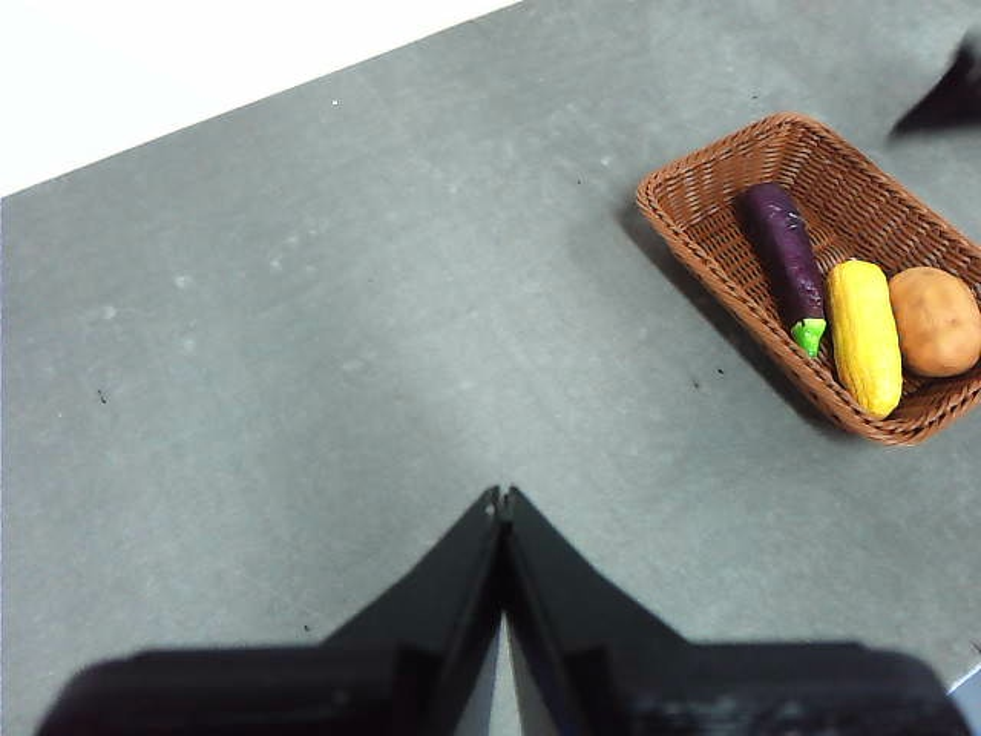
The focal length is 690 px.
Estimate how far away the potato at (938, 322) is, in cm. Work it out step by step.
True span ≈ 8.7 cm
Opposite edges: (927, 268), (950, 375)
Span in pixels = √((950 - 927)² + (375 - 268)²) = 109 px
Distance = focal length × true span / span in pixels = 690 × 8.7 / 109 = 55.1 cm
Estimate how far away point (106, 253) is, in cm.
64.4
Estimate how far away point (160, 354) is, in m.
0.58
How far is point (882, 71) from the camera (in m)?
0.76
